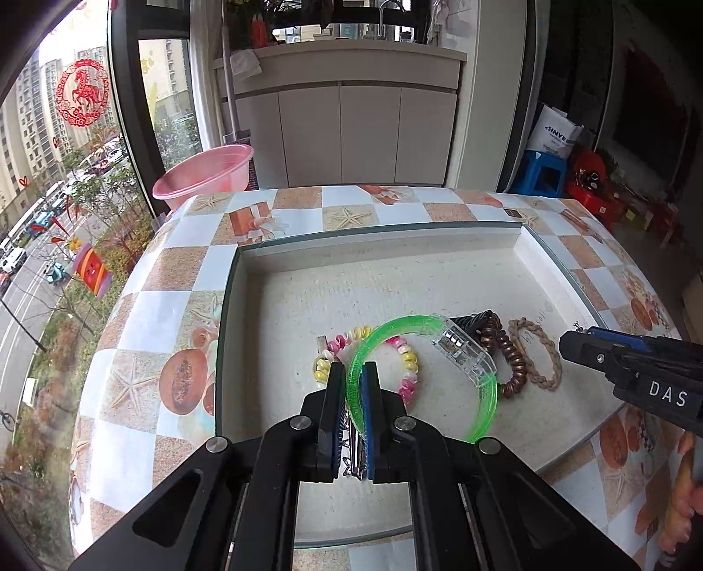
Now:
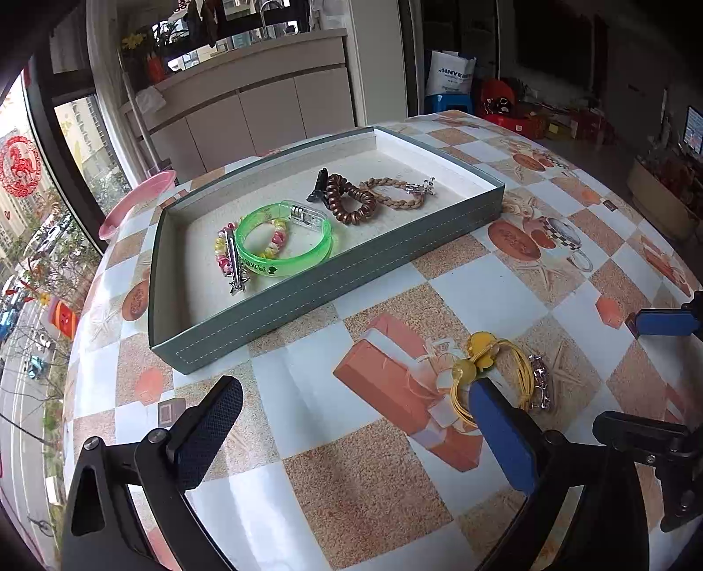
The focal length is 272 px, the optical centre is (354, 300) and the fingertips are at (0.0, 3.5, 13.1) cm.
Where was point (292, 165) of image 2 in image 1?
[420, 243]
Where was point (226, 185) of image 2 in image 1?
[332, 245]
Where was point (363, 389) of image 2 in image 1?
out of view
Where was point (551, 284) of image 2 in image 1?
[621, 495]
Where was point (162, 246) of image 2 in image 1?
[232, 313]
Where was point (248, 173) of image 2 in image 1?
[365, 239]
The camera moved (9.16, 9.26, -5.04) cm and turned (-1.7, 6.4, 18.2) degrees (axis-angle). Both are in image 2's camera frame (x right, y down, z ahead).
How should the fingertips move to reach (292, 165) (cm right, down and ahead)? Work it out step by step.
Same point in image 1: (420, 243)
Lens distortion: too large to triangulate
Estimated depth ~ 29.5 cm
Right of the camera ~ -7.5 cm
Down from the camera ~ -16.4 cm
From the fingertips = (right, down, depth) - fingertips = (-7.5, -16.4, 29.5) - (0.0, 3.5, 13.1) = (-7.5, -19.9, 16.4) cm
If I closed now, would that point be between the fingertips? no
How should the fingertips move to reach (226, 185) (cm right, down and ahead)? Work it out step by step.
Same point in image 1: (332, 245)
Lens distortion: too large to triangulate
Estimated depth ~ 27.1 cm
Right of the camera ~ -14.9 cm
Down from the camera ~ -13.4 cm
From the fingertips = (right, down, depth) - fingertips = (-14.9, -13.4, 27.1) - (0.0, 3.5, 13.1) = (-14.9, -16.9, 14.0) cm
If I closed now, would that point be between the fingertips? no
